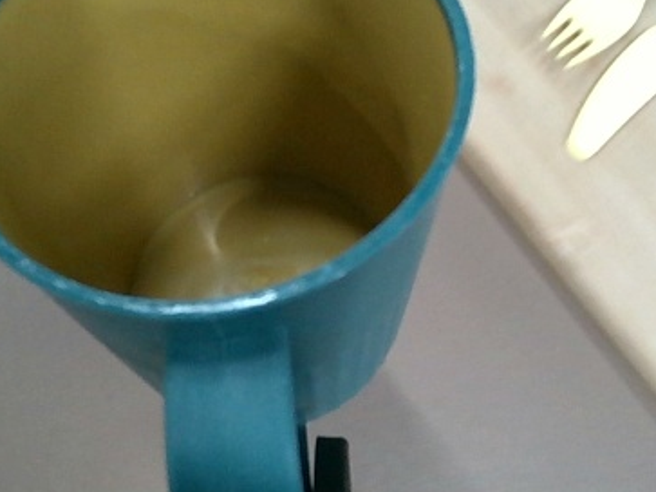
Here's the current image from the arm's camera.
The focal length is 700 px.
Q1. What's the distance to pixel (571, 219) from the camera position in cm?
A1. Roughly 27.8 centimetres

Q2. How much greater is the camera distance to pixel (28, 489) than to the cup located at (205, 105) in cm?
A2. Roughly 7.9 centimetres

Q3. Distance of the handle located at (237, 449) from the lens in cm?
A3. Roughly 10.3 centimetres

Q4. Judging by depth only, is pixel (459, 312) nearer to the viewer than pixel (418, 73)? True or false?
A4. False

